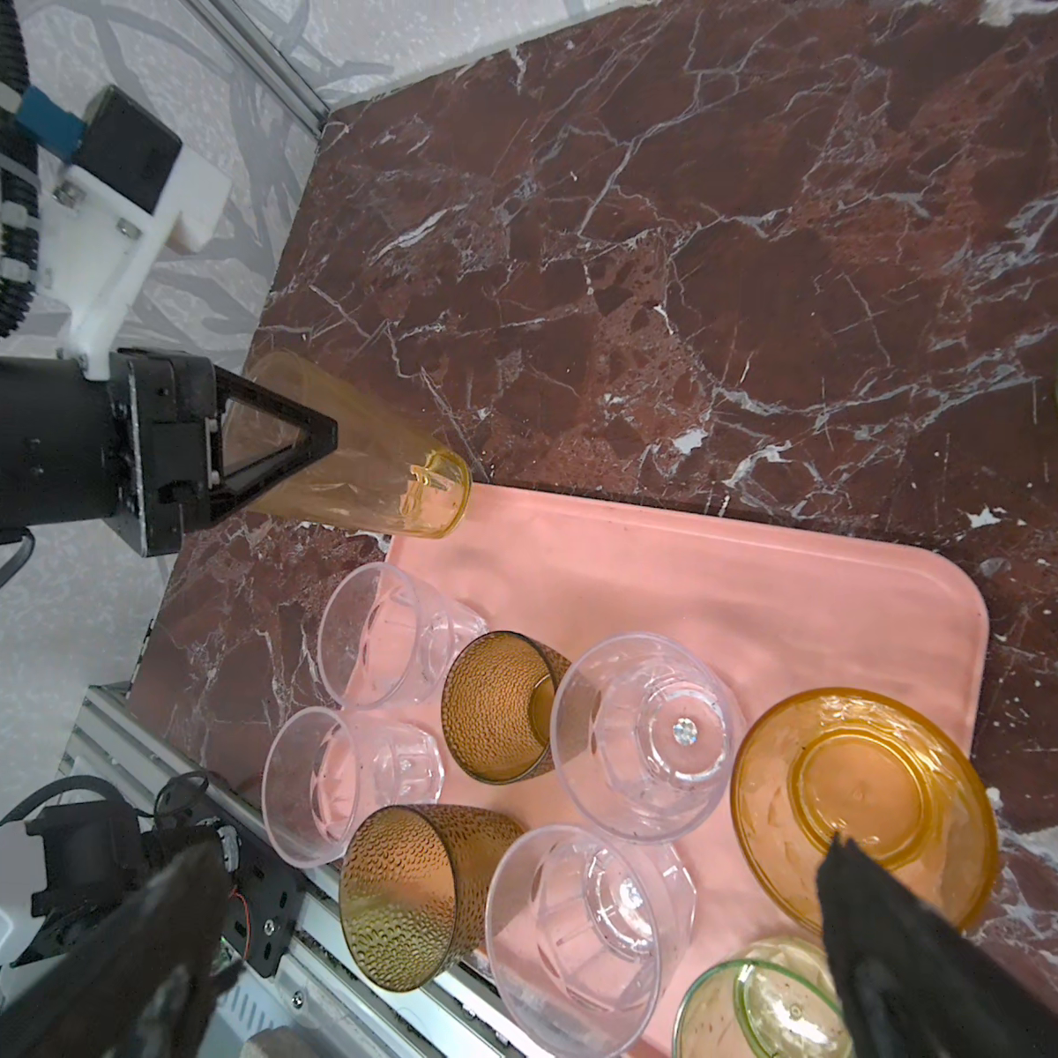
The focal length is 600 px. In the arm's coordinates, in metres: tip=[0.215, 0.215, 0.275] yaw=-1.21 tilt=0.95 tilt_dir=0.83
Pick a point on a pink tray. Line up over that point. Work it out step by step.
Pink tray: pixel (793, 607)
Going straight down, the gripper lands at: (755, 803)
Error right in the image ≈ 0.017 m
Error up in the image ≈ 0.089 m
Image right, in the arm's axes = (cos(yaw), sin(yaw)) = (cos(-1.21), sin(-1.21)) = (0.353, -0.936)
Image up, in the arm's axes = (-sin(yaw), cos(yaw)) = (0.936, 0.353)
Move = error right × image right + error up × image up = 0.017 × (0.353, -0.936) + 0.089 × (0.936, 0.353) = (0.089, 0.016) m
New position = tip + move = (0.215, 0.215) + (0.089, 0.016) = (0.304, 0.231) m
Distance to move = √(0.089² + 0.016²) = 0.090 m
Lined up before the move (within 0.02 m)? 0.090 ≥ 0.02, so no
